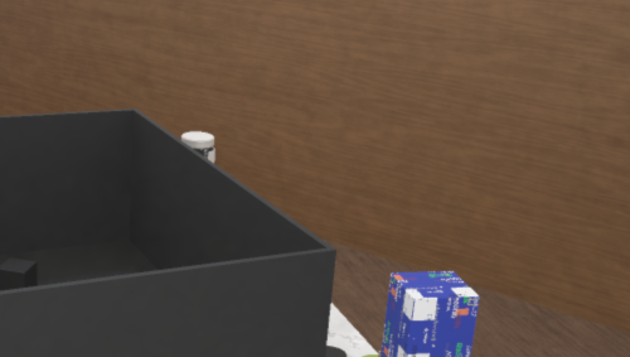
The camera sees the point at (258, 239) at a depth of one hundred twenty centimetres.
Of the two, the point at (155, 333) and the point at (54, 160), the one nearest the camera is the point at (155, 333).
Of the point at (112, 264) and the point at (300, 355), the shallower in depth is the point at (300, 355).
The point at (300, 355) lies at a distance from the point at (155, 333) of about eighteen centimetres.
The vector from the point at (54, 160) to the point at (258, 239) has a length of forty-five centimetres.
